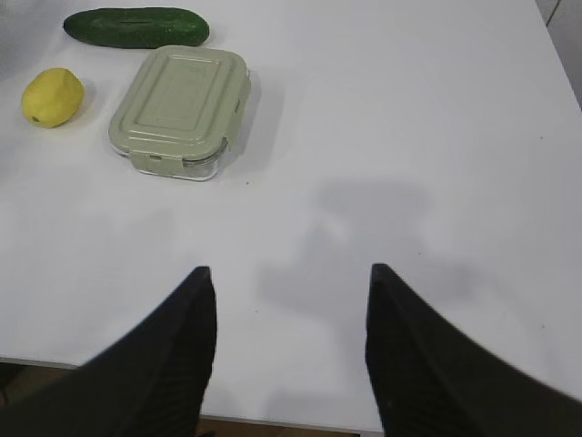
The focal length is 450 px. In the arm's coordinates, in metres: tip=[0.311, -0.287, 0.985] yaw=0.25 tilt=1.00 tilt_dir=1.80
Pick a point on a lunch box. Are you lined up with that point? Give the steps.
Lunch box: pixel (182, 109)
Going straight down, the gripper lands at: (277, 414)
Error right in the image ≈ -0.084 m
Error up in the image ≈ 0.243 m
Image right, in the arm's axes = (cos(yaw), sin(yaw)) = (cos(0.25), sin(0.25)) = (0.969, 0.247)
Image up, in the arm's axes = (-sin(yaw), cos(yaw)) = (-0.247, 0.969)
Move = error right · image right + error up · image up = -0.084 · (0.969, 0.247) + 0.243 · (-0.247, 0.969) = (-0.141, 0.215) m
Goal = tip + move = (0.311, -0.287) + (-0.141, 0.215) = (0.170, -0.072) m
Distance to move = √((-0.141)² + 0.215²) = 0.257 m
Lined up (within 0.02 m)? 0.257 ≥ 0.02, so no
